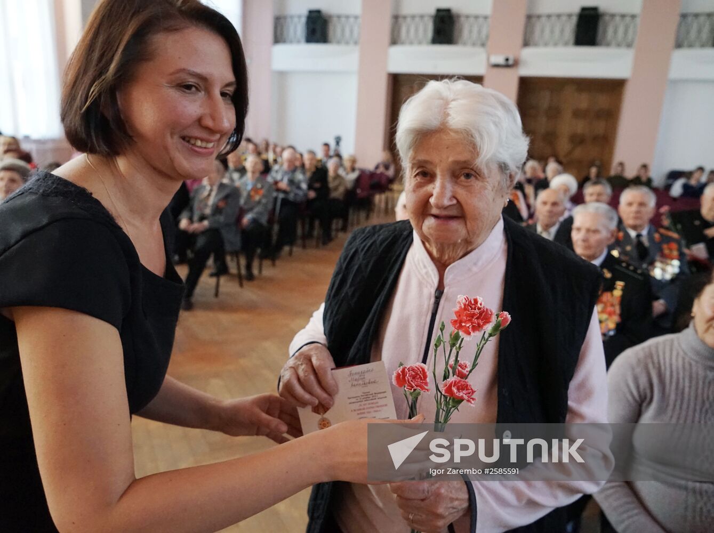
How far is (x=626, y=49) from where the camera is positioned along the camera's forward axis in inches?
501

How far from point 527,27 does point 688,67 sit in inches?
157

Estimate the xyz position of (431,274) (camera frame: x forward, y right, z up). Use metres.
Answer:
(1.33, 0.19, -0.02)

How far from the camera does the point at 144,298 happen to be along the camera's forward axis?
0.92 meters

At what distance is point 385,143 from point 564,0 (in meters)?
5.85

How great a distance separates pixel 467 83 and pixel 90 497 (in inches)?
43.5

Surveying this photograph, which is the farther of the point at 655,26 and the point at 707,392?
the point at 655,26

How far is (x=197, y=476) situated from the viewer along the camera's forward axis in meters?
0.79

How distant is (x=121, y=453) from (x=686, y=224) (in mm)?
4831

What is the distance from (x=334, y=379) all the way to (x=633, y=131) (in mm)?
14648

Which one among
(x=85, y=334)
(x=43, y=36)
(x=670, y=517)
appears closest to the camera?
(x=85, y=334)

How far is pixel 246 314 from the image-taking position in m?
5.26

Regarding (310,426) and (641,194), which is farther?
(641,194)

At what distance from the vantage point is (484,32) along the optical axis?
46.2 ft

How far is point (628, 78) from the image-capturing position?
12930mm

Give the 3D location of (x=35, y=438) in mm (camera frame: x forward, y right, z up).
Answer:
(723, -444, -238)

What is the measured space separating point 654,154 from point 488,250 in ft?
48.1

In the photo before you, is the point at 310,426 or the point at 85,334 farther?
the point at 310,426

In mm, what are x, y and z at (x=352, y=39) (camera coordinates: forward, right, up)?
(15375, -126, 6680)

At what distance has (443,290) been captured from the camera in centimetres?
130

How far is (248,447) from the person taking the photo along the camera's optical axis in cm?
301

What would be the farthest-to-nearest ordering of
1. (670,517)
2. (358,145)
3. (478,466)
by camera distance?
(358,145) > (670,517) > (478,466)

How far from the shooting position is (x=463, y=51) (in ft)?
45.1
